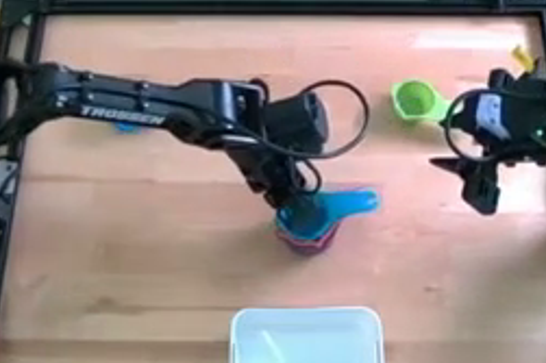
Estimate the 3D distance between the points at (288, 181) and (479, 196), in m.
0.25
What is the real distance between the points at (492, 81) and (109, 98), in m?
0.47
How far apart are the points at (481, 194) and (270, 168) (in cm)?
25.8
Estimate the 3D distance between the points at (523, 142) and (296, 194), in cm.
28.0
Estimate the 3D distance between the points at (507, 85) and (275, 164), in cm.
30.7
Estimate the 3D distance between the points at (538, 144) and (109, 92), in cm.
48.0
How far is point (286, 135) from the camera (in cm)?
81.6
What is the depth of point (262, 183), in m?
0.90
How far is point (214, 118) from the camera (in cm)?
76.2
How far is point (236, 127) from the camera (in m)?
0.77
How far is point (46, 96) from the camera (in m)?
0.68
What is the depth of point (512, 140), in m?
0.80
